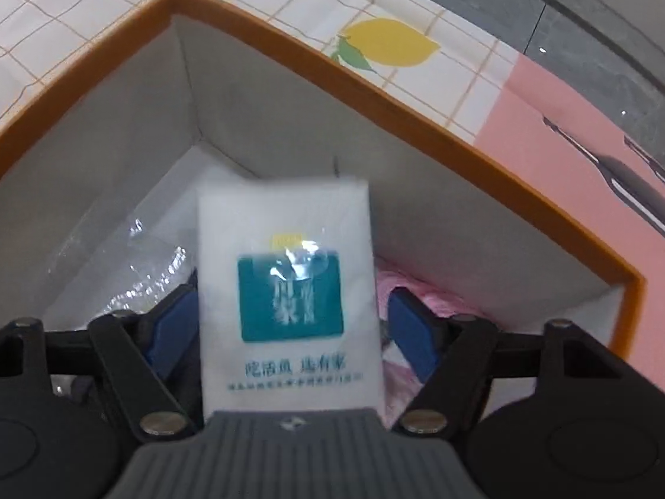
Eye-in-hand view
Width-wise, the teal label comes in at 1.2 inches.
The range from the camera to the white tissue pack is 4.9 inches.
From the white tissue pack at (290, 333) to the teal label at (290, 296) it is 0.4 inches.
